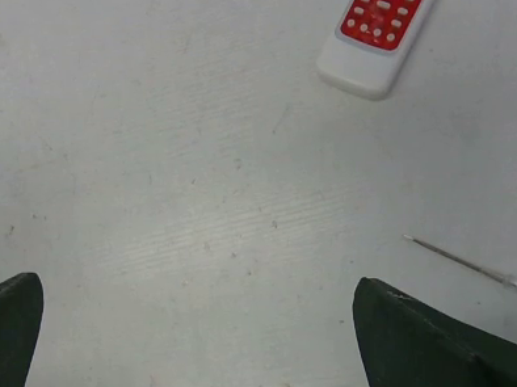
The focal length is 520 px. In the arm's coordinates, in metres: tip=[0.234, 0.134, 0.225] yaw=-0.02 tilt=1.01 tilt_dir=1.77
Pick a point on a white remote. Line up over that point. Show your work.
White remote: at (368, 47)
Where the gripper would land: (303, 280)
Offset right in the picture ≈ 0.048 m
Offset up in the picture ≈ 0.159 m
Picture right, in the arm's axes = (cos(yaw), sin(yaw)) = (cos(-0.02), sin(-0.02)) = (1.000, -0.020)
Picture up, in the arm's axes = (-sin(yaw), cos(yaw)) = (0.020, 1.000)
Move = offset right × picture right + offset up × picture up = 0.048 × (1.000, -0.020) + 0.159 × (0.020, 1.000) = (0.051, 0.158) m
New position = tip + move = (0.234, 0.134) + (0.051, 0.158) = (0.285, 0.292) m
Distance to move = √(0.051² + 0.158²) = 0.166 m
Lined up already (within 0.02 m)? 0.166 ≥ 0.02, so no
